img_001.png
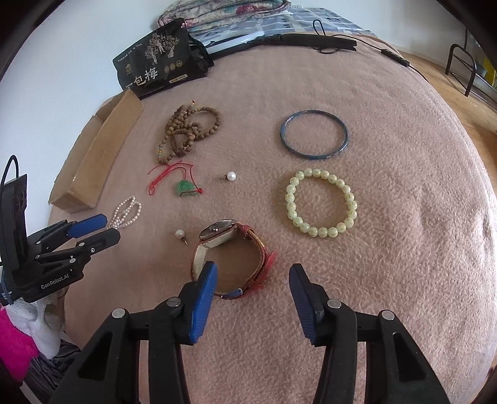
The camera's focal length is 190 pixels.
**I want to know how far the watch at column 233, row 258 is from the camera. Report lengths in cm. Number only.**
15.0

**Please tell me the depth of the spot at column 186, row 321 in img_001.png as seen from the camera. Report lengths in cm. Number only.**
6.7

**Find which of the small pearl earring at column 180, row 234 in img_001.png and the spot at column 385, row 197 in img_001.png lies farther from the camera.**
small pearl earring at column 180, row 234 in img_001.png

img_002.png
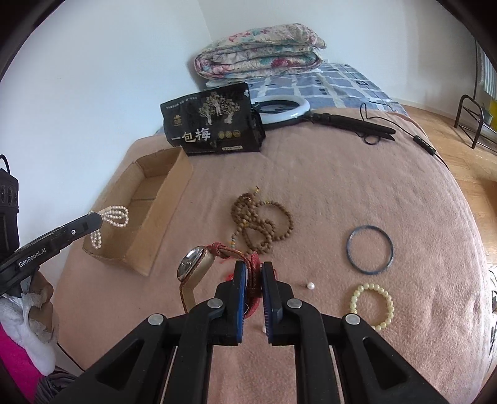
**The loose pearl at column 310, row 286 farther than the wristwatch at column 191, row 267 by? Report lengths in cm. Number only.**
8.2

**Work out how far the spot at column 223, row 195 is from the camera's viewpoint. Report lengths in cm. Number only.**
33.4

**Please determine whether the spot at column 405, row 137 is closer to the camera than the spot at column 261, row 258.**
nope

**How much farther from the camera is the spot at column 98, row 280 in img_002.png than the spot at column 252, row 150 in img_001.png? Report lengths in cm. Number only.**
10.2

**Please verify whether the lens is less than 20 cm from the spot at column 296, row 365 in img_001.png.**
yep

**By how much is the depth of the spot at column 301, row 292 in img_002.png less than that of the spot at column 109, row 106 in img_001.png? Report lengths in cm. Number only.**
9.9

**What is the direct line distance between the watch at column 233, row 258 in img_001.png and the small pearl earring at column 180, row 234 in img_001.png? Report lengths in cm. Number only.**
5.5

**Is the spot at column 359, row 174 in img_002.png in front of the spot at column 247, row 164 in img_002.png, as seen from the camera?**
yep

